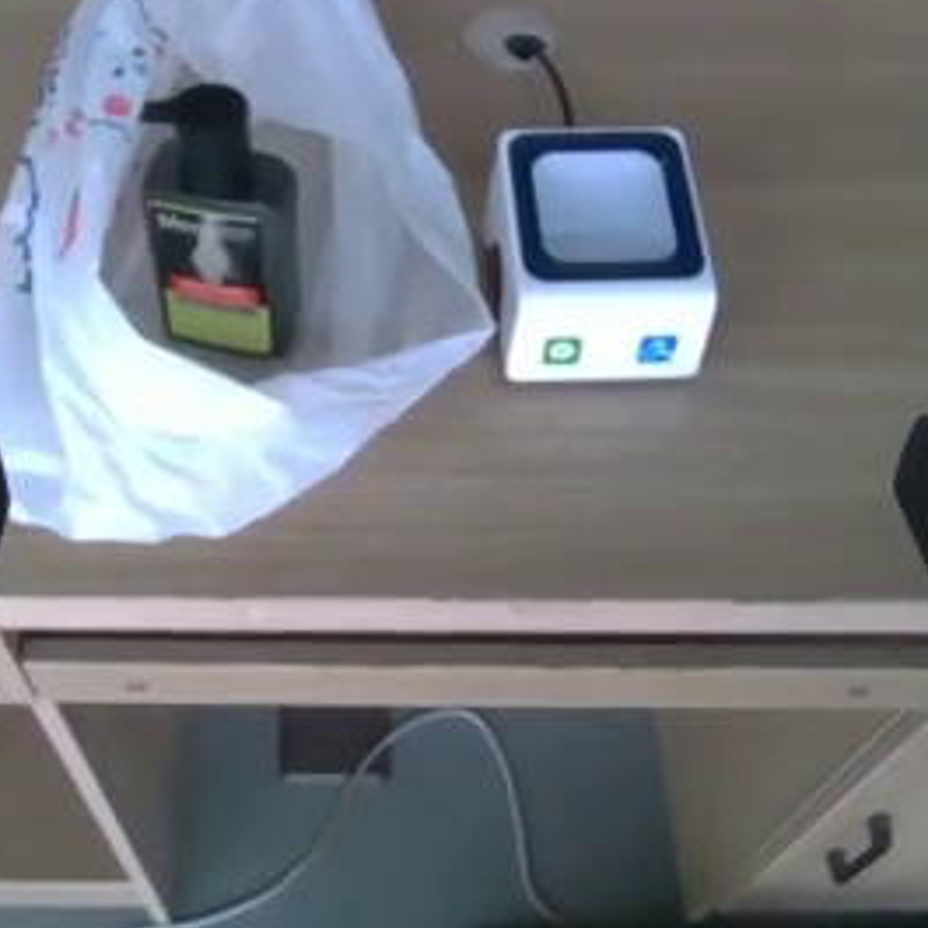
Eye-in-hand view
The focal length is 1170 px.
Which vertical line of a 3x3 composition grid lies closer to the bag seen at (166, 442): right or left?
left
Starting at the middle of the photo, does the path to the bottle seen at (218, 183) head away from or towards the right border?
away from
